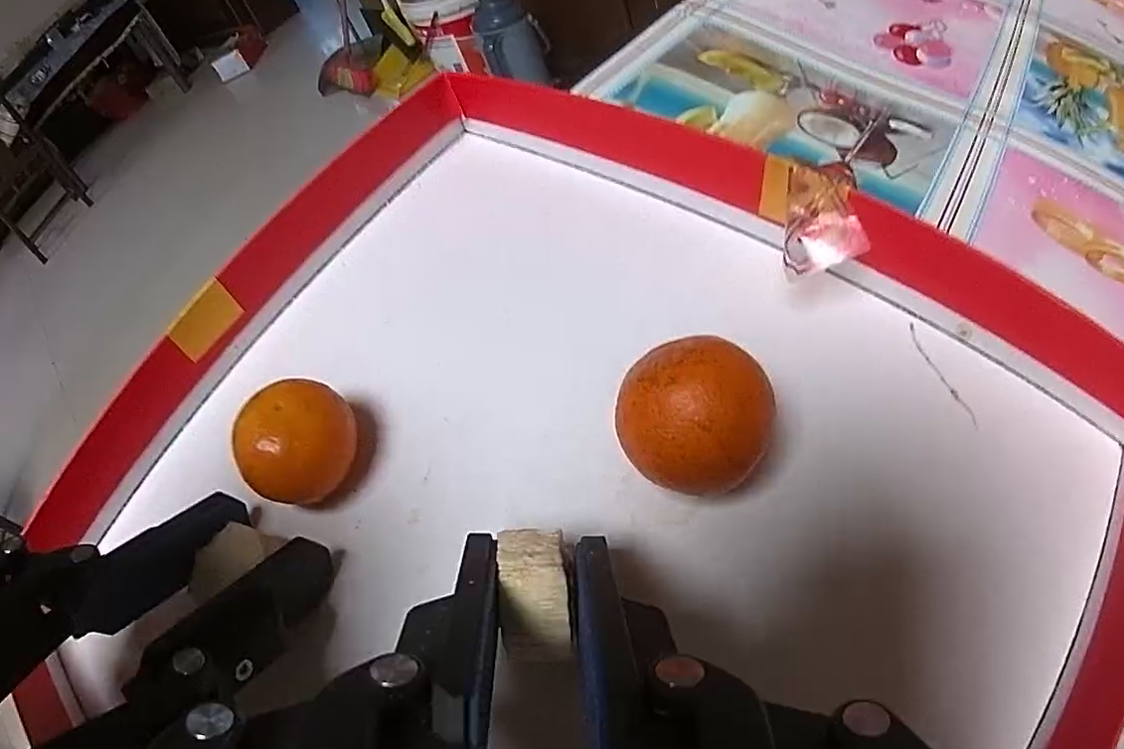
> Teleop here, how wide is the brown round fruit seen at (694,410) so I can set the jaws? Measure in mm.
That'd be about 31 mm.
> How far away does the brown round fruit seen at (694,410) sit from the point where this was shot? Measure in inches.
4.3 in.
